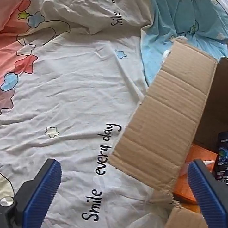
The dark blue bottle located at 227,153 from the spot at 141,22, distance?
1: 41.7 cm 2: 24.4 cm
1
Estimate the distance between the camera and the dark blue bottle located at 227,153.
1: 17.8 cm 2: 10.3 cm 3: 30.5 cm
3
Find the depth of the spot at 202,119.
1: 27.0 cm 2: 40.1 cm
2
